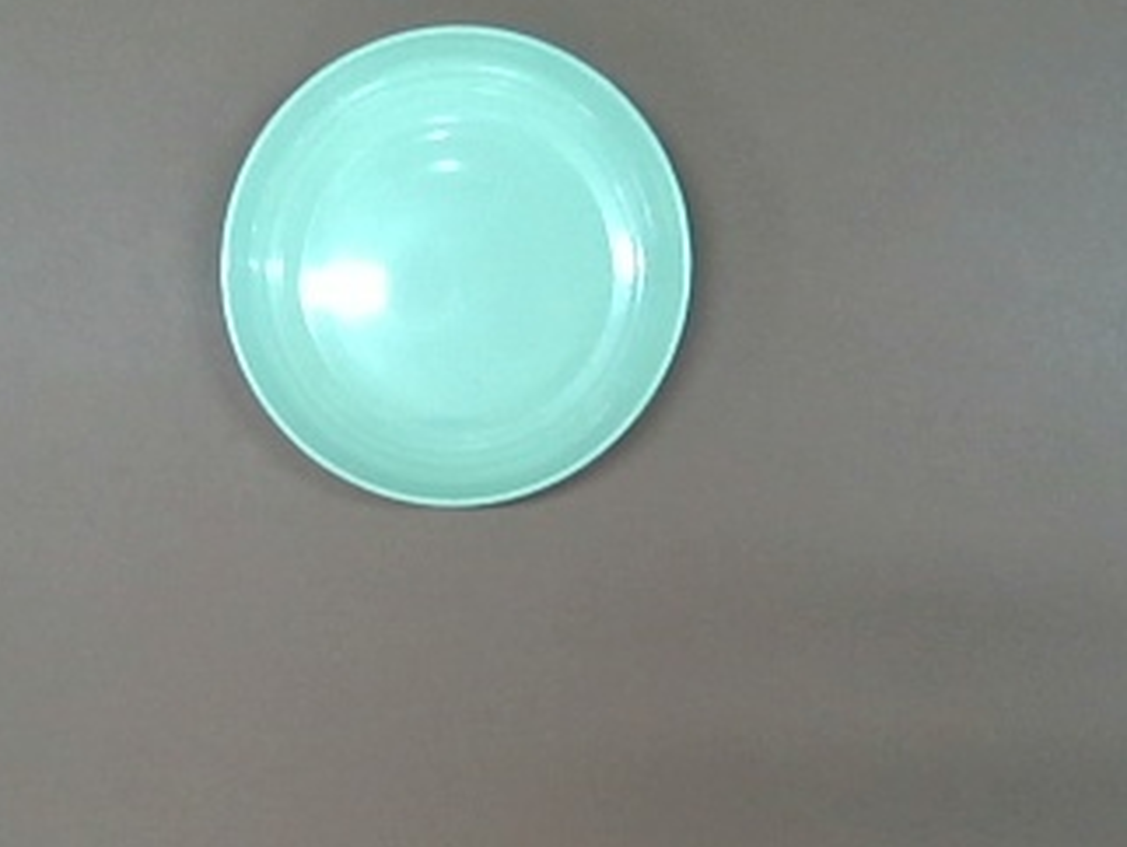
width of the green plate? Answer in inches. No need to be exact. Digits only.
Answer:
8
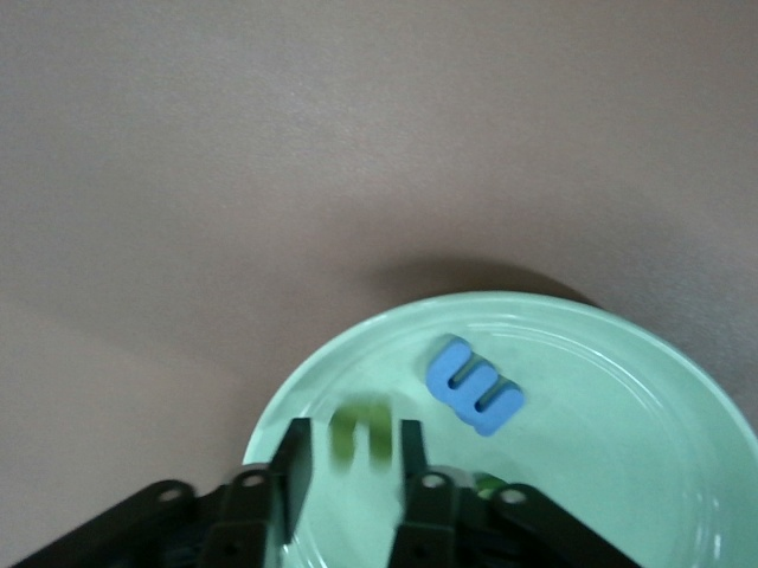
width of the blue letter? Answer in inches. No need to be exact. Digits only.
Answer:
1
